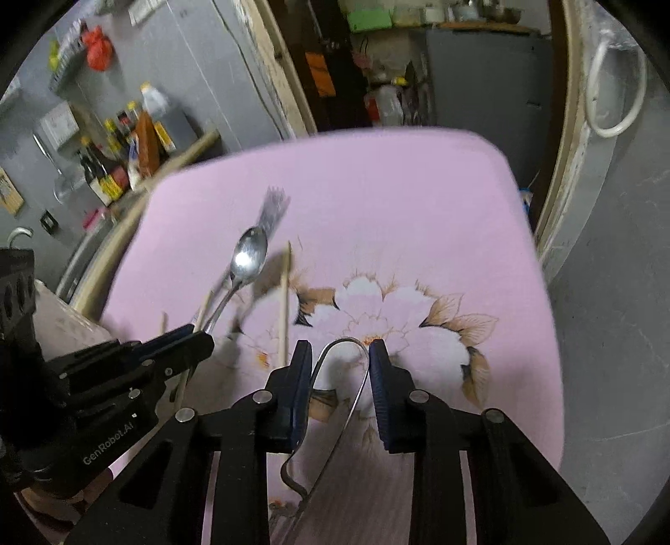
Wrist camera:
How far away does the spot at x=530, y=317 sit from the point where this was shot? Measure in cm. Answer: ~12.3 cm
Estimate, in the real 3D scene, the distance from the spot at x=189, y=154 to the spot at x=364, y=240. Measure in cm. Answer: ~58.0 cm
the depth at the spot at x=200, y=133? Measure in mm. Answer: ~576 mm
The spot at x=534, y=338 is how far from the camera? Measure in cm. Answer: ~11.6 cm
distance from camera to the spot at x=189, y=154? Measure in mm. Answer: ~512 mm
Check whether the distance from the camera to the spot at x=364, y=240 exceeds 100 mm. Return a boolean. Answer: True
